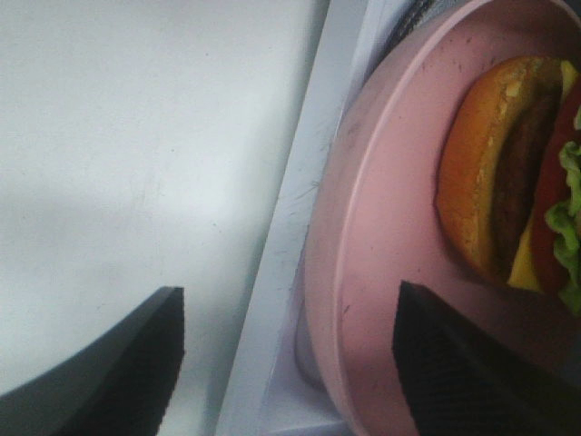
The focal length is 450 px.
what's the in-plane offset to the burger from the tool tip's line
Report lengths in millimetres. Go 100 millimeters to the right and 10 millimeters up.
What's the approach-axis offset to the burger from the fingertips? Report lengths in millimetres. The burger is 93 millimeters ahead.
